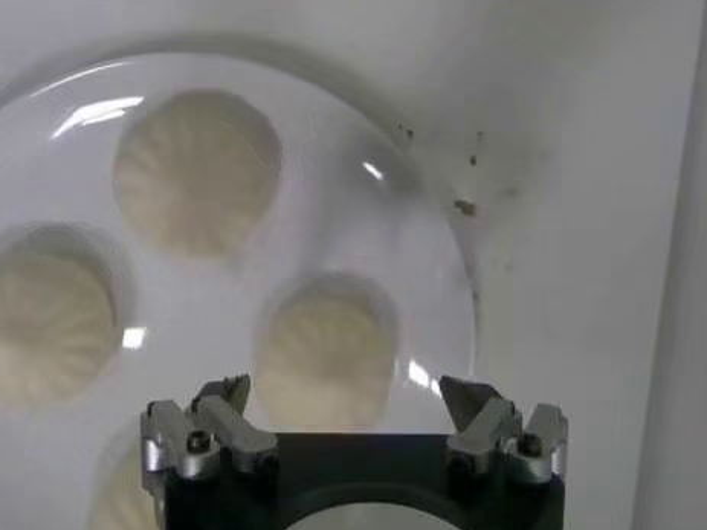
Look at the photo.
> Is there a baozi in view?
yes
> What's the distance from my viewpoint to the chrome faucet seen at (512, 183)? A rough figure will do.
I can't spot any chrome faucet.
